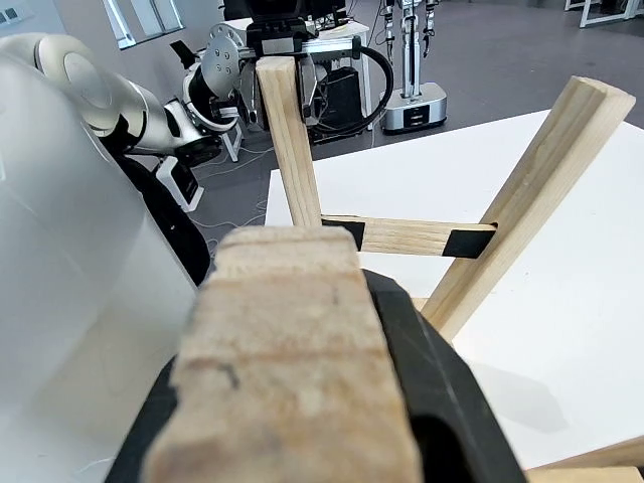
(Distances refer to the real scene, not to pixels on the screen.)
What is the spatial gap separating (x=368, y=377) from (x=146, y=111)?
0.42 metres

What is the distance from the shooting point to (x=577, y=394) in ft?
0.80

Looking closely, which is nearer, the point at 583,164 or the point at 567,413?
the point at 583,164

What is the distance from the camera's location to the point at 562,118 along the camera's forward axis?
0.495 ft

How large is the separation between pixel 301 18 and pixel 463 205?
0.33 meters

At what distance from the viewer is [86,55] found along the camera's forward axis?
293 millimetres

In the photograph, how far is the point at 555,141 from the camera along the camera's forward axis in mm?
154

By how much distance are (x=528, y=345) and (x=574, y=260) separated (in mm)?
126

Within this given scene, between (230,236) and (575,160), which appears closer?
(230,236)

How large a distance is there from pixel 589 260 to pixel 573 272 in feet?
0.08

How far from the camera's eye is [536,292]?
12.51 inches

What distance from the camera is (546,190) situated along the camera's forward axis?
0.525 ft

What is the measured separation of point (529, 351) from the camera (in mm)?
278

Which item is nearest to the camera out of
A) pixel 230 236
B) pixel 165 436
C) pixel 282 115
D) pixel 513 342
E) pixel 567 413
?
pixel 165 436

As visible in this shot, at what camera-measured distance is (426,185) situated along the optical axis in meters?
0.51

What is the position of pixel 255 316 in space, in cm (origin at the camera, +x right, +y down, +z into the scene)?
(-1.4, 1.3, 7.0)

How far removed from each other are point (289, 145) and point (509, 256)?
0.15 meters

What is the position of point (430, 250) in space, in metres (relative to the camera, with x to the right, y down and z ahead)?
(0.072, -0.007, 0.196)

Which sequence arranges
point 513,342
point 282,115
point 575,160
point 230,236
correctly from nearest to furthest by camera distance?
1. point 230,236
2. point 575,160
3. point 282,115
4. point 513,342

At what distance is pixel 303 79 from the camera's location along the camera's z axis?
19.4 cm

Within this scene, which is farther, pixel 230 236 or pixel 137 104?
pixel 137 104

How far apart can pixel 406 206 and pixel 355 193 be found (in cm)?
10.8

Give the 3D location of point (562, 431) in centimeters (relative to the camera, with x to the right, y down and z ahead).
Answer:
(18.5, 12.8, 23.0)
